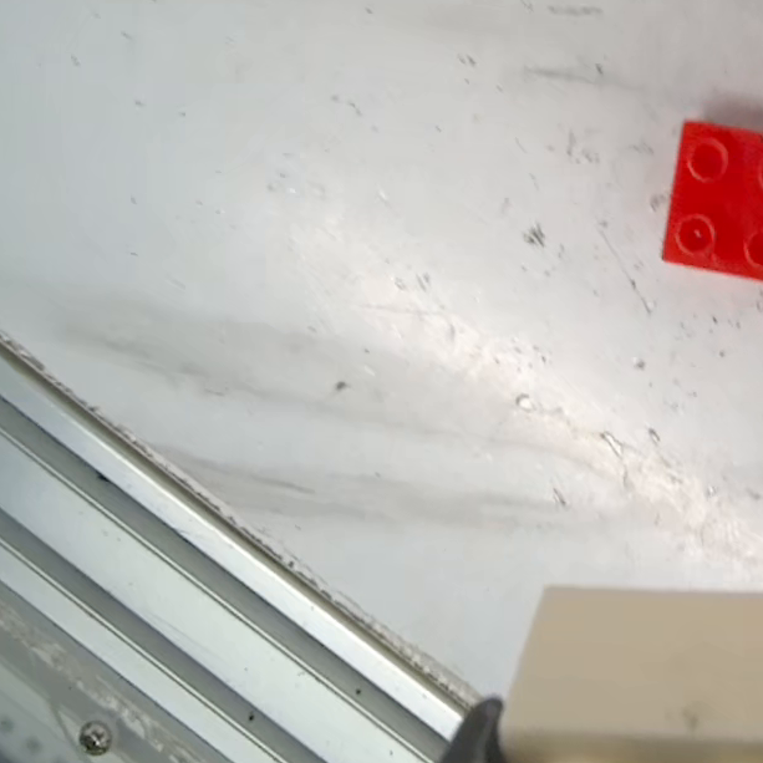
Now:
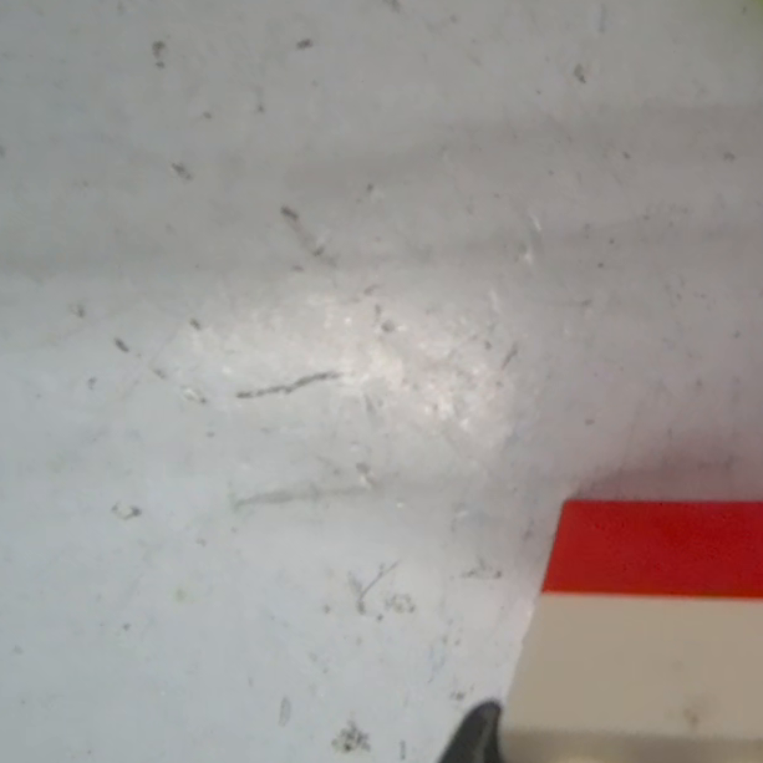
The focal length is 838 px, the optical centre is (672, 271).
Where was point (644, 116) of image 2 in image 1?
out of view
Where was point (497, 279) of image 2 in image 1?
out of view
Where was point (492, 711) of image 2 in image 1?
on the gripper
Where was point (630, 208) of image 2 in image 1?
out of view
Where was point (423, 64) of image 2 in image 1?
out of view
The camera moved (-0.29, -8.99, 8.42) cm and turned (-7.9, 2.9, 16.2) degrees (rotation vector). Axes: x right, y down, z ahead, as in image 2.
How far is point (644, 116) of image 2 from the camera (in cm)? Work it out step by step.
Match in image 1: out of view, so can't triangulate
Depth ≈ 9.8 cm
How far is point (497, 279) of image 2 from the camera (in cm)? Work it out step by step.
Match in image 1: out of view, so can't triangulate
Depth ≈ 10.4 cm
